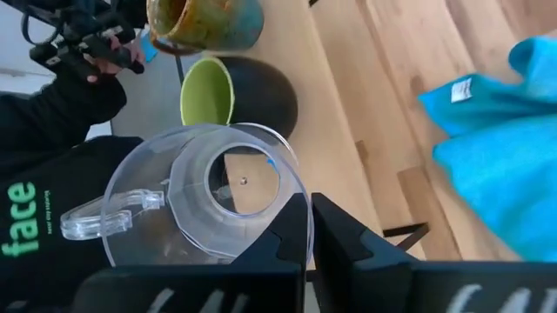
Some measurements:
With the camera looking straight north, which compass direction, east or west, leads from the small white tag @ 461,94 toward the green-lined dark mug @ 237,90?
west
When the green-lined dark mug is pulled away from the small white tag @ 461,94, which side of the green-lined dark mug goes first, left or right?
left
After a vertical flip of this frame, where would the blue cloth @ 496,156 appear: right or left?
right
